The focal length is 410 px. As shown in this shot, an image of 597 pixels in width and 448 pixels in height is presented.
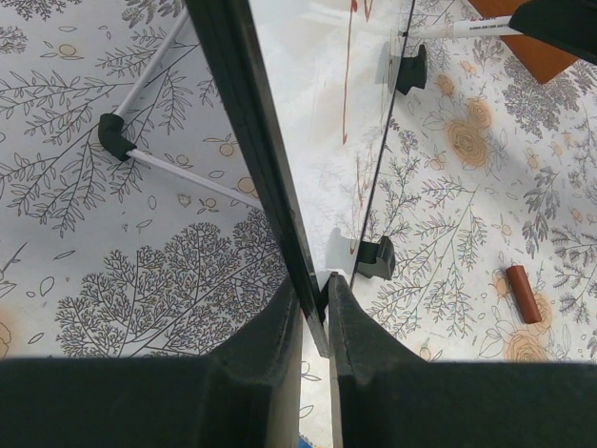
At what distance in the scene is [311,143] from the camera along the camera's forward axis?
0.319 feet

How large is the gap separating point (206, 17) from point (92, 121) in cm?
19.3

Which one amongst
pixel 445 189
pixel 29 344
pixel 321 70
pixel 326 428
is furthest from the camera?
pixel 445 189

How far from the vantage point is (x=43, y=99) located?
0.21 meters

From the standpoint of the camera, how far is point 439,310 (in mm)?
257

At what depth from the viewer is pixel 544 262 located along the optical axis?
313mm

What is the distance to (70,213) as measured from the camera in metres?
0.20

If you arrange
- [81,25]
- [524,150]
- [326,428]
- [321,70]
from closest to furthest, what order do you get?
1. [321,70]
2. [326,428]
3. [81,25]
4. [524,150]

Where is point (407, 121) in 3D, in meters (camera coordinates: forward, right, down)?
(0.309, 0.083, -0.078)

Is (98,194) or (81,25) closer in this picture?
(98,194)

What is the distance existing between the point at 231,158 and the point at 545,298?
0.25 meters

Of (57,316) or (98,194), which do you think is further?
(98,194)

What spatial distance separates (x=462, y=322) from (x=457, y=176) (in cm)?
11.3

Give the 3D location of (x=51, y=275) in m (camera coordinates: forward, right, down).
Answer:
(0.185, -0.108, 0.023)

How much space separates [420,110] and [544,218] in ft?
0.46

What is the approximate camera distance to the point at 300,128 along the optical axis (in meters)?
0.09

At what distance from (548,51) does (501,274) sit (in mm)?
247

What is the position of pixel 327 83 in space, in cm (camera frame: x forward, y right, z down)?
(10.2, 0.7, -3.5)

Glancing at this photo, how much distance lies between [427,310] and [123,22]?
25.2 centimetres

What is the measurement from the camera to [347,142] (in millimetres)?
143

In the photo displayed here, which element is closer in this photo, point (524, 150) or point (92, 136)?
point (92, 136)

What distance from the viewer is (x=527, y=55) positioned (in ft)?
1.32

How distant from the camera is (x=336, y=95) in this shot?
115mm
